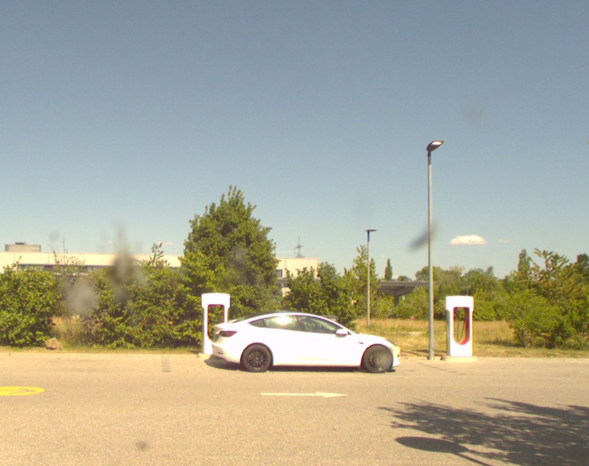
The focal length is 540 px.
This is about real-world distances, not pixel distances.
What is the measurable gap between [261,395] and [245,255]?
11465mm

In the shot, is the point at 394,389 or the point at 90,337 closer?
the point at 394,389

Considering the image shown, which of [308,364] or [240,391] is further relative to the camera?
[308,364]

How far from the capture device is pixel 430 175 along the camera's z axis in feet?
56.9

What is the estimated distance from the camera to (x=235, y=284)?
1978 centimetres

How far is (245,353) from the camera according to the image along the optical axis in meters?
12.8

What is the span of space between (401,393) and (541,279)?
38.1 meters

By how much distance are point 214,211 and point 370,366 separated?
10.2m

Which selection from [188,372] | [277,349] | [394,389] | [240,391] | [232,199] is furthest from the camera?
[232,199]

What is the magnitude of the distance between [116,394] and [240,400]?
1.96 metres

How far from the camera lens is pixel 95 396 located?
7650mm

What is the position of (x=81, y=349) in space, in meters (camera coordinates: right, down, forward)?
(-6.49, 3.49, 15.21)

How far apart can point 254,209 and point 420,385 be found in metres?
11.6

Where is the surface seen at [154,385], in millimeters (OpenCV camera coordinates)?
(-2498, 2686, 9134)

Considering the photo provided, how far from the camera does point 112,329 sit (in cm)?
1673

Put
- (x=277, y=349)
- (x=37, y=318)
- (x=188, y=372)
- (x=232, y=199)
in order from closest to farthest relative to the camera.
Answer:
(x=188, y=372) → (x=277, y=349) → (x=37, y=318) → (x=232, y=199)

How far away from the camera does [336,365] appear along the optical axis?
569 inches

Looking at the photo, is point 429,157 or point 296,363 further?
point 429,157

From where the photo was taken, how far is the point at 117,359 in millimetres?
13739

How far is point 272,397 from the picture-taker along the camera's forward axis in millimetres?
8547

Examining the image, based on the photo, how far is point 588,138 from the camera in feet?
16.9

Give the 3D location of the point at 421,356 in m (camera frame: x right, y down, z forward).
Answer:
(3.42, 3.58, 16.77)

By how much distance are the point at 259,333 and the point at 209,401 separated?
5.15m
